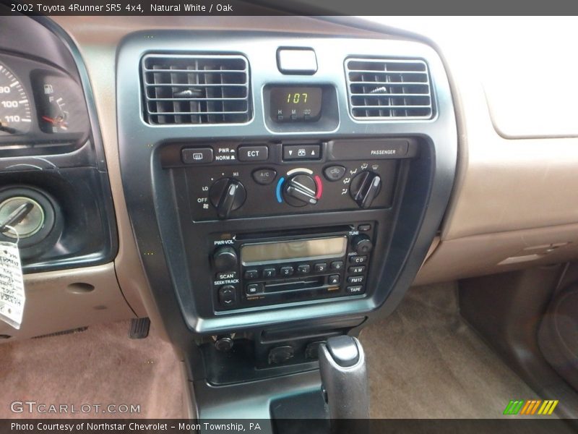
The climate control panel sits 67.3 cm from the camera.
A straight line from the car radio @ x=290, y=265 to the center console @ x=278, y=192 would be 11.0 cm long.
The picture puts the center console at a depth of 68.5 cm.
